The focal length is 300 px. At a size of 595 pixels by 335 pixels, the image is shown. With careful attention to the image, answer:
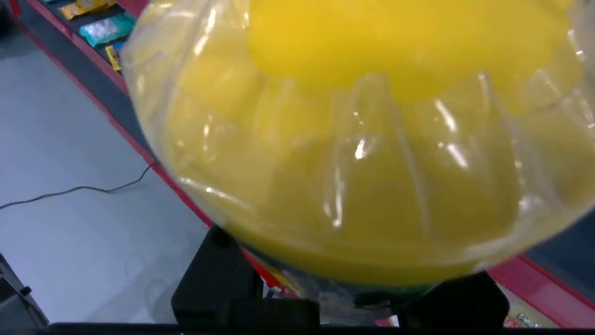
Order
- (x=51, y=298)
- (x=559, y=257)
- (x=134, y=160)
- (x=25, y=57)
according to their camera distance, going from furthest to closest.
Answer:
(x=25, y=57) > (x=134, y=160) > (x=51, y=298) > (x=559, y=257)

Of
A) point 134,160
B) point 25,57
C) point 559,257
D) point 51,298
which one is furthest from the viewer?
point 25,57

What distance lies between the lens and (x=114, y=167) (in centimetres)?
139.0

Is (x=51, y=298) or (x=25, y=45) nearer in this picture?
(x=51, y=298)

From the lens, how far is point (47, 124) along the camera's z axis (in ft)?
4.96

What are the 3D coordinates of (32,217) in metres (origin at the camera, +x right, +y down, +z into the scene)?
(-1.105, 0.193, 1.279)

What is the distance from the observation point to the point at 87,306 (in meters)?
1.11

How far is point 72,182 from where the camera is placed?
135.4cm

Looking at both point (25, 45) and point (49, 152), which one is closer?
point (49, 152)

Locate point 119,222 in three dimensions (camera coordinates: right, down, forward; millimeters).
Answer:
(-736, 216, 1268)

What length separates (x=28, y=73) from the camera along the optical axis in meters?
1.68

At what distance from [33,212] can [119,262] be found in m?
0.47

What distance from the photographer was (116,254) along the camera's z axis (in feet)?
3.96

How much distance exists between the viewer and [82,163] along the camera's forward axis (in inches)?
55.19

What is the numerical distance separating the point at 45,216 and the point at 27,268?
0.21m

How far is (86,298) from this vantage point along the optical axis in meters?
1.13

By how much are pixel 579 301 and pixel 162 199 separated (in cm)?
133.0

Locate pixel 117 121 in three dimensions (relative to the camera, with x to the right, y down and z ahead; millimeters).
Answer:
(-828, -226, 1409)

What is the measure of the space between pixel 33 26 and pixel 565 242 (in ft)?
8.11

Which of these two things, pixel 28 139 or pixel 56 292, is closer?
pixel 56 292

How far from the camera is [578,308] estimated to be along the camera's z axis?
0.926ft

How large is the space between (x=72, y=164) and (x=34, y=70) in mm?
739

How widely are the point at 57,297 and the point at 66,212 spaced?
1.120 ft
